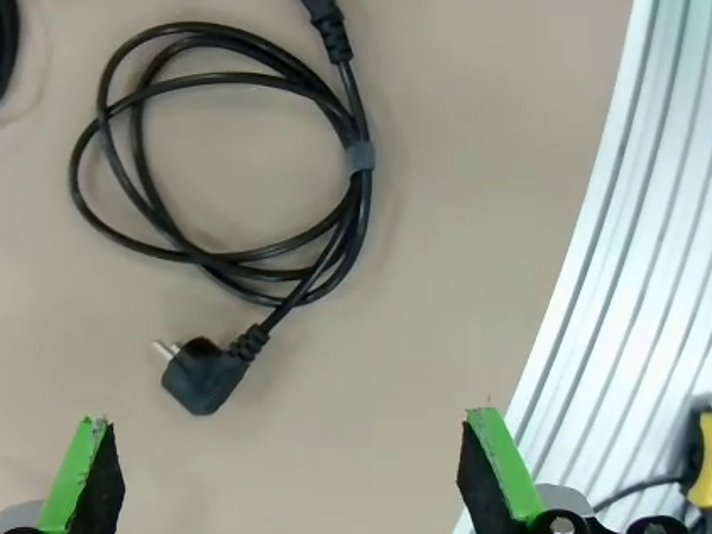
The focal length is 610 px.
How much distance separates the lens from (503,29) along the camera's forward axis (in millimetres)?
311

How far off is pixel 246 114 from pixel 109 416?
0.648 ft

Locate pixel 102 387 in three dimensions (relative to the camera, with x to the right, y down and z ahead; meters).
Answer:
(-0.151, 0.073, 0.340)

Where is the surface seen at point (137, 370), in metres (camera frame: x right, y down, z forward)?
(-0.126, 0.061, 0.339)

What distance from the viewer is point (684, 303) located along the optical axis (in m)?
0.490

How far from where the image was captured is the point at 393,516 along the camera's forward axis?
35.6 centimetres

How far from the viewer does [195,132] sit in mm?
317

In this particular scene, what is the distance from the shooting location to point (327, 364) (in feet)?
1.113

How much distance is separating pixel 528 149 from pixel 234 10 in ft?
0.576

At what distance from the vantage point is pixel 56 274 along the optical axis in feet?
1.079

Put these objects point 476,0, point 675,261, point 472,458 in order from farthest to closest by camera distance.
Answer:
point 675,261 → point 476,0 → point 472,458

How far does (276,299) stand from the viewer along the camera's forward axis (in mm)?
323

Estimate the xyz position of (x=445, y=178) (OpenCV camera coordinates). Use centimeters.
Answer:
(4.8, -4.7, 32.3)

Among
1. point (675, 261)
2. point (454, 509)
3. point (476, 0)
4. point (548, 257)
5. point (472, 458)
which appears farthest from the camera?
point (675, 261)

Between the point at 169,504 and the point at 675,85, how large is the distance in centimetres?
50.4

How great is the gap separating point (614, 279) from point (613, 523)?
9.47 inches

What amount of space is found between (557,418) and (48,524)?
0.481 meters

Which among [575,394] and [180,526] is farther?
[575,394]

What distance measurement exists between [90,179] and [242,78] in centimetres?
10.5

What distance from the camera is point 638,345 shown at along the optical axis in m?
0.496

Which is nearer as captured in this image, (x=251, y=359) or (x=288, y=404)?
(x=251, y=359)

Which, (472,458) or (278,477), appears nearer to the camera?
(472,458)

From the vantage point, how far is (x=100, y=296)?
1.087ft
